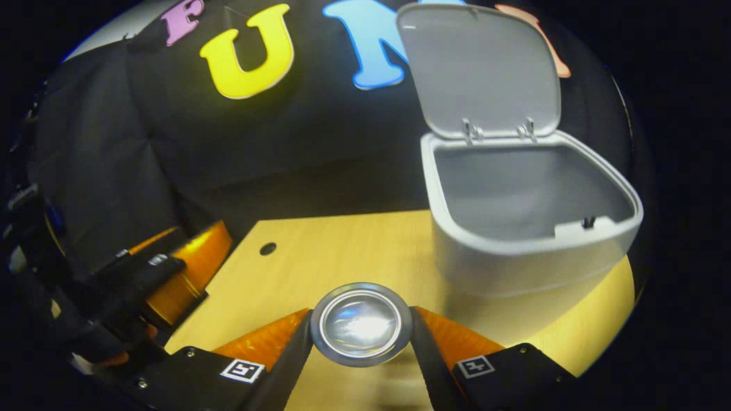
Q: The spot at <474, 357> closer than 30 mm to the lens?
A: no
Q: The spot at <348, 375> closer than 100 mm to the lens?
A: no
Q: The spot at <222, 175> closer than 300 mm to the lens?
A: no
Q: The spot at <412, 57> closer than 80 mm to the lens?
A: no
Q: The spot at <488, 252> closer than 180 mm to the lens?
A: yes
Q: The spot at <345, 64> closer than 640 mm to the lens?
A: yes
